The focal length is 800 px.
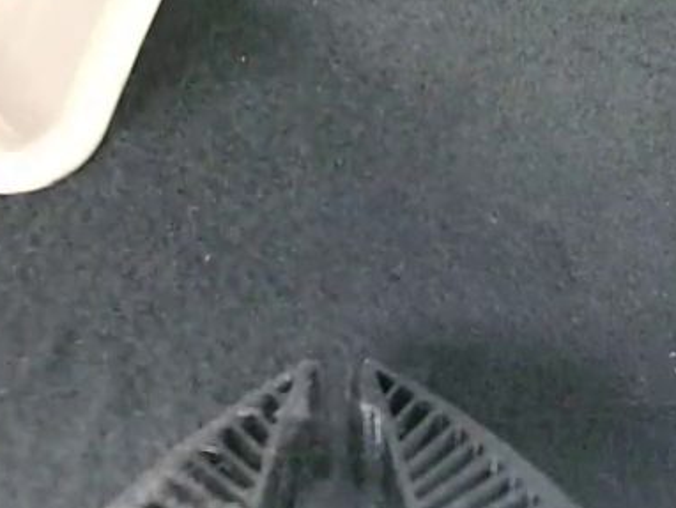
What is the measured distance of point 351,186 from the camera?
15.5 centimetres

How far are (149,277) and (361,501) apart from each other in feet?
0.187

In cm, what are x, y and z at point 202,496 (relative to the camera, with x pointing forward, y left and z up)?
(9.9, 1.6, -3.0)

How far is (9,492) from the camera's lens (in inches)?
5.56

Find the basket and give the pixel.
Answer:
(0, 48)

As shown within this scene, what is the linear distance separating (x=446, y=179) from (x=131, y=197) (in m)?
0.060

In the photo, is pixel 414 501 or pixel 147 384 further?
pixel 147 384

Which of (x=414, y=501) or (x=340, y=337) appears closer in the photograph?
(x=414, y=501)

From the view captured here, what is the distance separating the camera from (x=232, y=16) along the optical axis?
0.547 feet

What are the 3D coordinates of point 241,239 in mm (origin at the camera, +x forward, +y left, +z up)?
(153, 18, 3)

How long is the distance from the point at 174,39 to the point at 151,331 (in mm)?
60

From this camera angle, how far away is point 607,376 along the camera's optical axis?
0.464ft

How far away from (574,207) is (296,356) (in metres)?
0.059

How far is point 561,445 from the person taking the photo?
0.138 meters

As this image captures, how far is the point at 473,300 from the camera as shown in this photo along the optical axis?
0.481 ft

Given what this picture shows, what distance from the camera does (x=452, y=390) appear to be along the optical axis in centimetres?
14.2

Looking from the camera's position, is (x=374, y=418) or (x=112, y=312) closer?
(x=374, y=418)

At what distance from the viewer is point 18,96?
5.41 inches
